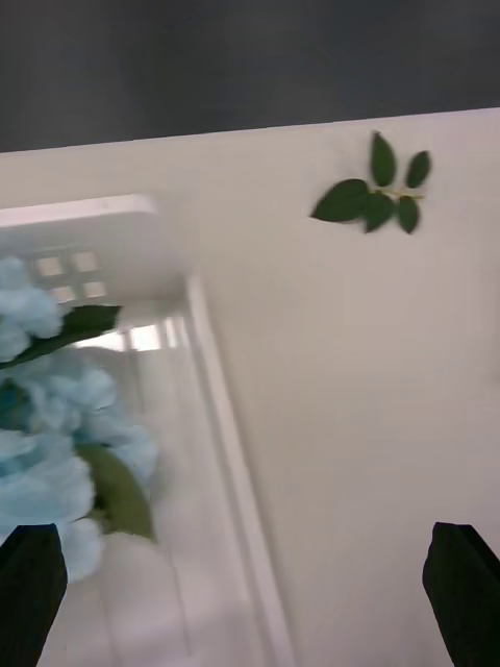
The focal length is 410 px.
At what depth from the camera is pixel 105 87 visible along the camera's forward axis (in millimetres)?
467

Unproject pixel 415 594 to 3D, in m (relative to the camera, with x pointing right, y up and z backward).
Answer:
(0.140, -0.219, -0.339)

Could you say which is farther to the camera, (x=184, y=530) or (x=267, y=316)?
(x=267, y=316)

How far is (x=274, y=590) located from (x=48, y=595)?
248 millimetres

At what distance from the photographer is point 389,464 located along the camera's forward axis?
37.2 centimetres

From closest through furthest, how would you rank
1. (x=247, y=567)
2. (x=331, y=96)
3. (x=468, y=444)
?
1. (x=247, y=567)
2. (x=468, y=444)
3. (x=331, y=96)

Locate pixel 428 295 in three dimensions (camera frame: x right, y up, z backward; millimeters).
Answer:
(195, 41, -440)

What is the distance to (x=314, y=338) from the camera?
1.311ft

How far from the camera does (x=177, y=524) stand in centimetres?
32.2

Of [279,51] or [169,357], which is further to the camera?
[279,51]

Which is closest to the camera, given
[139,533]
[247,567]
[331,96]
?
[139,533]

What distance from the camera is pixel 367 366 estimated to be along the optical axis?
1.311ft

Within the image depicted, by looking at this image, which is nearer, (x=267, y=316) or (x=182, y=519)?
(x=182, y=519)

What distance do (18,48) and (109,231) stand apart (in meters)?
0.349

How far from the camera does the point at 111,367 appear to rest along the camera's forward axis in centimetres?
35.1

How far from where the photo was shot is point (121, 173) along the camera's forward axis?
0.422 meters

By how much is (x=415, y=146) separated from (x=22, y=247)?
1.534ft

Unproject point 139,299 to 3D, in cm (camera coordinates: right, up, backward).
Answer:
(-9.8, 3.1, -36.9)

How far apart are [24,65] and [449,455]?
0.614m

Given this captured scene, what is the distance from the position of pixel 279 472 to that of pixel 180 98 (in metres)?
0.430

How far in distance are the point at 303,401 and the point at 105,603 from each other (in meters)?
0.221

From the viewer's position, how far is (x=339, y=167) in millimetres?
477

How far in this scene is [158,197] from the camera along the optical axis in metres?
0.421
